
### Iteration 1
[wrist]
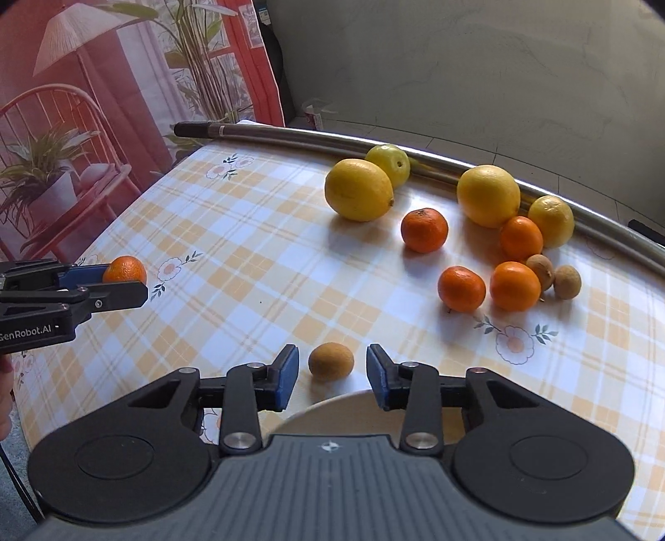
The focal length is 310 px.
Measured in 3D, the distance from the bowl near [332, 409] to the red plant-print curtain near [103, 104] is eighty centimetres.
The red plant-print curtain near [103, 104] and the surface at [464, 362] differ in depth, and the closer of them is the surface at [464, 362].
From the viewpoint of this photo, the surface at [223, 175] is thirty-nine centimetres away.

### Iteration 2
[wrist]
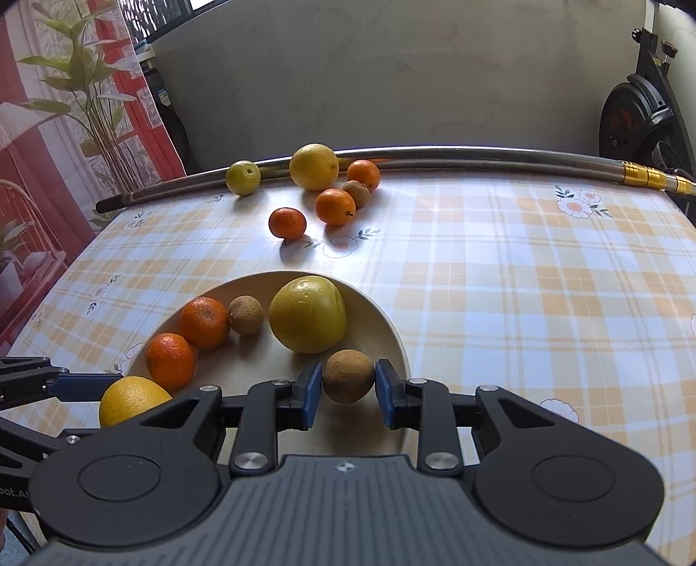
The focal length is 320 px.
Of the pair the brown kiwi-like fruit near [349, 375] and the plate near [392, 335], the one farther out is the plate.

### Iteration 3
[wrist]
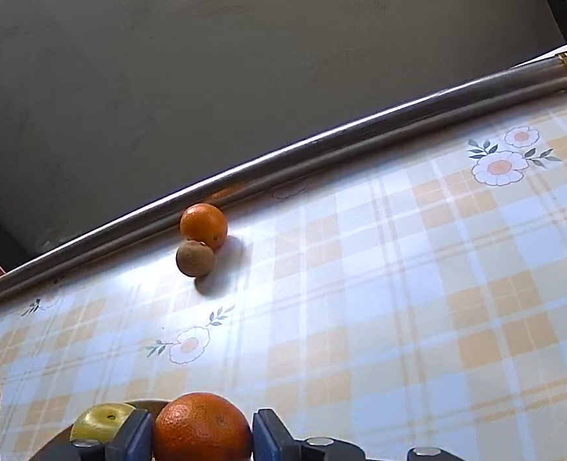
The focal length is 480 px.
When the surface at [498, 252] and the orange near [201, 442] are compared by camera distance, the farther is the surface at [498, 252].
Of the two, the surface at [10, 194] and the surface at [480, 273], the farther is the surface at [10, 194].
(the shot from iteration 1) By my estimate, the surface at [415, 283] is twenty-four centimetres from the camera.
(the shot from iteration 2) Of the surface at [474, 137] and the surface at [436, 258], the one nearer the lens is the surface at [436, 258].
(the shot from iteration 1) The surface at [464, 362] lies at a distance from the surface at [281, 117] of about ninety-four centimetres.
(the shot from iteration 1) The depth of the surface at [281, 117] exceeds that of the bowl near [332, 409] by seventy-four centimetres.
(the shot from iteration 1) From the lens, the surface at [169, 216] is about thirty-five centimetres away.
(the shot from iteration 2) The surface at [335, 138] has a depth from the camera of one hundred thirty-six centimetres.
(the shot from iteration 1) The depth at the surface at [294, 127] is one hundred forty-nine centimetres.
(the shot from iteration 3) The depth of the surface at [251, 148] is one hundred fifty centimetres.
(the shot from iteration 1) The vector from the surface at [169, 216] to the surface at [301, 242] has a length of twenty centimetres.
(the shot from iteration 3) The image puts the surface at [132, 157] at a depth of one hundred fifty-one centimetres.
